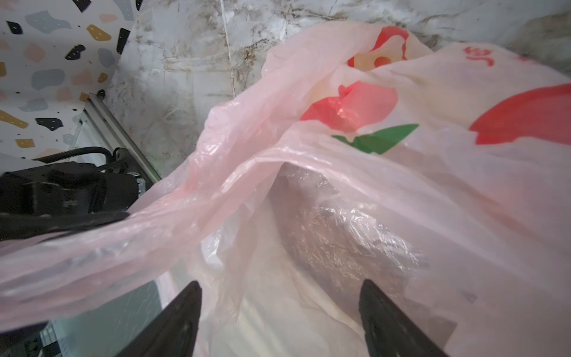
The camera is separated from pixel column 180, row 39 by 14.2 inches.
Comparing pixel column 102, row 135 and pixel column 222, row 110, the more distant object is pixel column 102, row 135.
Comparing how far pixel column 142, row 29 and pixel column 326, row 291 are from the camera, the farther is pixel column 142, row 29.
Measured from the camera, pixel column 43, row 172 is 9.7 inches away.
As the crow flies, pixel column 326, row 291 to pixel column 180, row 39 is 17.4 inches.
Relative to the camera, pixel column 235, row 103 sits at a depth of 5.0 inches.
